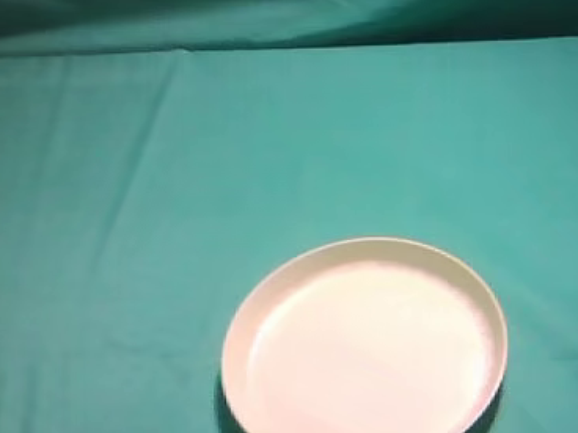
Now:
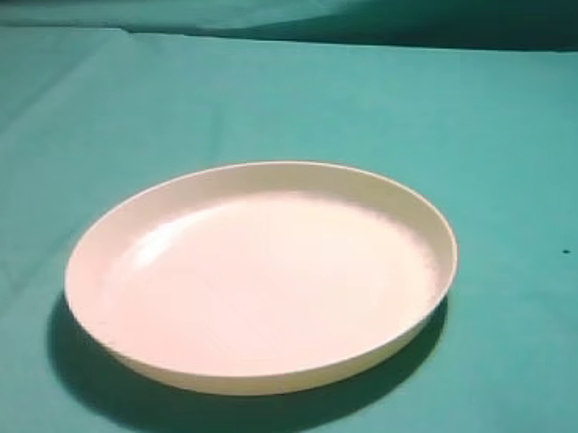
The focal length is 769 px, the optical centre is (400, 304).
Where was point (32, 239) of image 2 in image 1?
[178, 327]
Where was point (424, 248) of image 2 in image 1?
[479, 316]
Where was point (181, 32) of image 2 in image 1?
[235, 44]
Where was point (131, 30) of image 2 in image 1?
[192, 49]
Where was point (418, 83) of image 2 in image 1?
[457, 97]
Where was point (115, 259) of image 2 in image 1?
[249, 351]
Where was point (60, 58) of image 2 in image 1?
[139, 97]
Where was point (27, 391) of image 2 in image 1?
out of view
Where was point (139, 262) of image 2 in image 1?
[265, 348]
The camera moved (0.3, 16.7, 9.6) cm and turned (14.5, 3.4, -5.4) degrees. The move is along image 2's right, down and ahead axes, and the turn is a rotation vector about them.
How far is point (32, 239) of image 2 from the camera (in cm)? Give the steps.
Match in image 1: (178, 327)
Lens distortion: small
Corrected for the turn = (178, 327) rotated by (-14.5, -3.4, 5.4) degrees = (107, 505)
Shift in y = 505 − 239 = 266 px
Pixels from centre = 505 − 304 = 201 px
Depth = (focal length × move down − pixels from centre × move ahead) / shift = (769 × 16.7 − 201 × 9.6) / 266 = (12842.3 − 1929.6) / 266 = 10912.7 / 266 = 41.0 cm
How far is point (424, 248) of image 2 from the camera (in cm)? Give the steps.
Match in image 1: (479, 316)
Lens distortion: small
Corrected for the turn = (479, 316) rotated by (-14.5, -3.4, 5.4) degrees = (424, 521)
Shift in y = 521 − 248 = 273 px
Pixels from centre = 521 − 304 = 217 px
Depth = (focal length × move down − pixels from centre × move ahead) / shift = (769 × 16.7 − 217 × 9.6) / 273 = (12842.3 − 2083.2) / 273 = 10759.1 / 273 = 39.4 cm
